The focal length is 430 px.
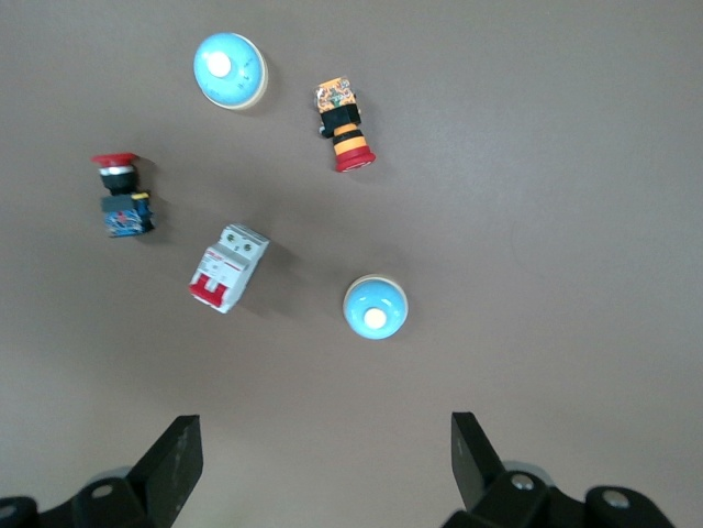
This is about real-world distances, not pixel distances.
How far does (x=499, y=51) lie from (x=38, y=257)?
1.651 ft

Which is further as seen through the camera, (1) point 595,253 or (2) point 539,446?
(2) point 539,446

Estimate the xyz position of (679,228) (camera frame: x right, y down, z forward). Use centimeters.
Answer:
(30.9, -3.6, 40.0)

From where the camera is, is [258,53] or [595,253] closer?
[258,53]

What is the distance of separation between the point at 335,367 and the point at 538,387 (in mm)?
216

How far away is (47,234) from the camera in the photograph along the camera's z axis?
440 mm

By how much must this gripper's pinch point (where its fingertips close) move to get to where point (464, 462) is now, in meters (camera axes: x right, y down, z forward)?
(0.045, 0.001, -0.033)

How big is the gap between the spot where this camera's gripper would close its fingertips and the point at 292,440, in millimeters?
350

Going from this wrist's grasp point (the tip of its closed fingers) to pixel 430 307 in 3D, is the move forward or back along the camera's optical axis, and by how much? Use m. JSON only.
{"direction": "forward", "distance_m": 0.270}

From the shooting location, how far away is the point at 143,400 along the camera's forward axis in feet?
1.57

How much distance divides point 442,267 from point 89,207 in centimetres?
36.3

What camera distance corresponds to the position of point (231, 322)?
452 mm

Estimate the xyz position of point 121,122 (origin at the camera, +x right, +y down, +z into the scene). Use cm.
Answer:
(-22.6, -13.9, 40.9)

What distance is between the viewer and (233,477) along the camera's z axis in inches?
19.57

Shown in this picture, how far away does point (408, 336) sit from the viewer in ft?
1.45

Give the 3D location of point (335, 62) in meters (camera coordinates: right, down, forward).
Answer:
(-0.017, -0.185, 0.385)

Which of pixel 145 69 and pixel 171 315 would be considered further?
pixel 171 315

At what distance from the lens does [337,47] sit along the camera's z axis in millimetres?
383

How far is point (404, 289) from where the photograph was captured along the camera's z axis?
43.2 cm

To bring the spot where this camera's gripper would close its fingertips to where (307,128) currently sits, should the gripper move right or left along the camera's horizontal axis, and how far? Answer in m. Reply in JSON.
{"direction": "left", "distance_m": 0.034}

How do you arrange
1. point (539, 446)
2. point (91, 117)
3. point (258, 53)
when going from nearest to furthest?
point (258, 53) → point (91, 117) → point (539, 446)

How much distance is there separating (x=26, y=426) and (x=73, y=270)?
21.1 centimetres

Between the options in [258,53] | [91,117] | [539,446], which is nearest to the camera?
[258,53]

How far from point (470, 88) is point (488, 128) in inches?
1.53

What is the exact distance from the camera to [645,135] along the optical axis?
38.3 centimetres

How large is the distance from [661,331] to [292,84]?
0.44 m

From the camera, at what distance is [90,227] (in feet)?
1.43
